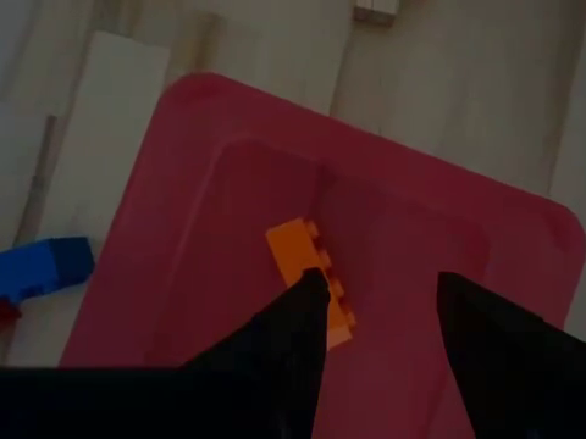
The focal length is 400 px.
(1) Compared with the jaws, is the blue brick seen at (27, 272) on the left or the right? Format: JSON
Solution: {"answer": "left"}
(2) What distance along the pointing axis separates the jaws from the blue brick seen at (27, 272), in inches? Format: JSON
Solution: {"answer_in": 2.5}
